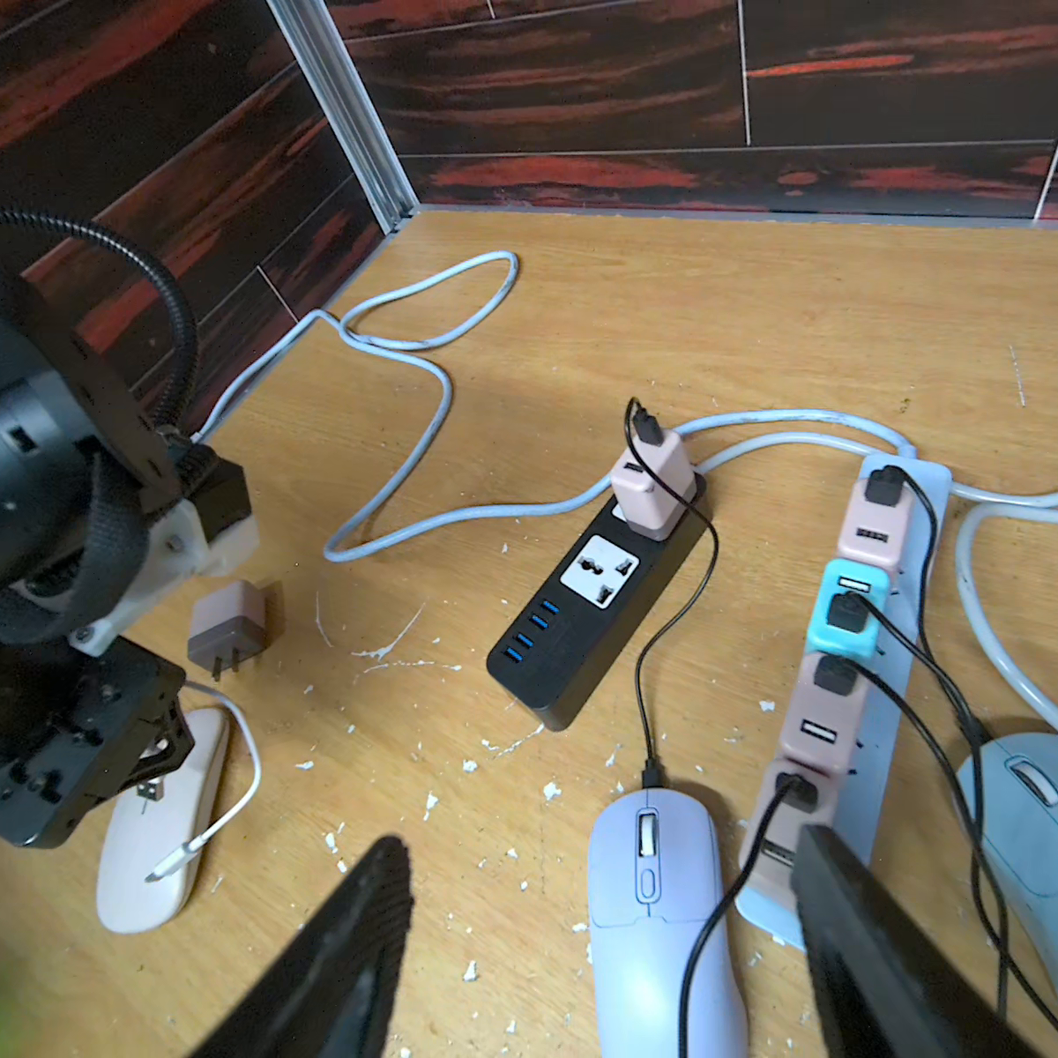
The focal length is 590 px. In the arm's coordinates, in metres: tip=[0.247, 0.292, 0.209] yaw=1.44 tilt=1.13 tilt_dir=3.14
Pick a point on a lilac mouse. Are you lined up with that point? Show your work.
Lilac mouse: at (656, 898)
Where the gripper would land if it went straight down: (716, 951)
Offset right in the image ~ -0.021 m
Offset up in the image ~ 0.016 m
Image right, in the arm's axes = (cos(yaw), sin(yaw)) = (cos(1.44), sin(1.44)) = (0.130, 0.991)
Image up, in the arm's axes = (-sin(yaw), cos(yaw)) = (-0.991, 0.130)
Move = offset right * image right + offset up * image up = -0.021 * (0.130, 0.991) + 0.016 * (-0.991, 0.130) = (-0.019, -0.019) m
New position = tip + move = (0.247, 0.292) + (-0.019, -0.019) = (0.228, 0.273) m
Length of the move = sqrt((-0.019)**2 + (-0.019)**2) = 0.027 m
Lined up (within 0.02 m)? 0.027 >= 0.02, so no
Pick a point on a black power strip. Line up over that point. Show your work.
Black power strip: at (556, 661)
Where the gripper would land if it went straight down: (716, 951)
Offset right in the image ~ -0.068 m
Offset up in the image ~ 0.118 m
Image right, in the arm's axes = (cos(yaw), sin(yaw)) = (cos(1.44), sin(1.44)) = (0.130, 0.991)
Image up, in the arm's axes = (-sin(yaw), cos(yaw)) = (-0.991, 0.130)
Move = offset right * image right + offset up * image up = -0.068 * (0.130, 0.991) + 0.118 * (-0.991, 0.130) = (-0.126, -0.052) m
New position = tip + move = (0.247, 0.292) + (-0.126, -0.052) = (0.121, 0.240) m
Length of the move = sqrt((-0.126)**2 + (-0.052)**2) = 0.136 m
Already lined up (within 0.02 m)? 0.136 >= 0.02, so no
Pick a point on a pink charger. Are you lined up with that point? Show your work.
Pink charger: at (227, 626)
Where the gripper would land if it went straight down: (716, 951)
Offset right in the image ~ -0.297 m
Offset up in the image ~ 0.167 m
Image right, in the arm's axes = (cos(yaw), sin(yaw)) = (cos(1.44), sin(1.44)) = (0.130, 0.991)
Image up, in the arm's axes = (-sin(yaw), cos(yaw)) = (-0.991, 0.130)
Move = offset right * image right + offset up * image up = -0.297 * (0.130, 0.991) + 0.167 * (-0.991, 0.130) = (-0.204, -0.273) m
New position = tip + move = (0.247, 0.292) + (-0.204, -0.273) = (0.043, 0.019) m
Length of the move = sqrt((-0.204)**2 + (-0.273)**2) = 0.341 m
Lined up (within 0.02 m)? 0.341 >= 0.02, so no
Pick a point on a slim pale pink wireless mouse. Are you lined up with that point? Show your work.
Slim pale pink wireless mouse: at (142, 853)
Where the gripper would land if it went straight down: (716, 951)
Offset right in the image ~ -0.303 m
Offset up in the image ~ 0.043 m
Image right, in the arm's axes = (cos(yaw), sin(yaw)) = (cos(1.44), sin(1.44)) = (0.130, 0.991)
Image up, in the arm's axes = (-sin(yaw), cos(yaw)) = (-0.991, 0.130)
Move = offset right * image right + offset up * image up = -0.303 * (0.130, 0.991) + 0.043 * (-0.991, 0.130) = (-0.082, -0.295) m
New position = tip + move = (0.247, 0.292) + (-0.082, -0.295) = (0.165, -0.003) m
Length of the move = sqrt((-0.082)**2 + (-0.295)**2) = 0.306 m
Lined up (within 0.02 m)? 0.306 >= 0.02, so no
